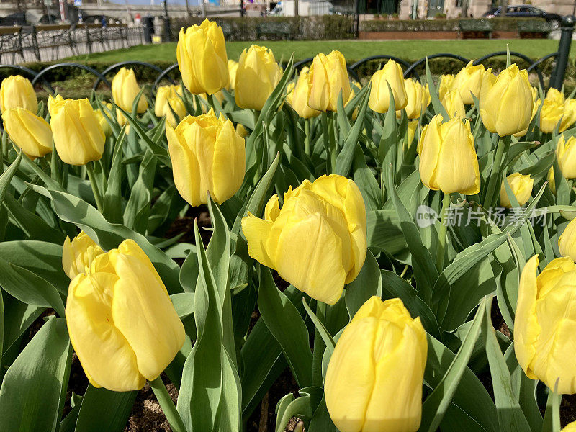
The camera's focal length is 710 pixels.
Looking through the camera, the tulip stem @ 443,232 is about 63.9 centimetres away.
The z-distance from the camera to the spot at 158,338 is 47.8 centimetres.
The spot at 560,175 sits 74.6 centimetres from the camera.
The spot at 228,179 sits 61.6 centimetres from the camera.
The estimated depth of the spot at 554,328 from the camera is 48.4 centimetres.
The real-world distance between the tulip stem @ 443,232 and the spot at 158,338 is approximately 28.6 centimetres.
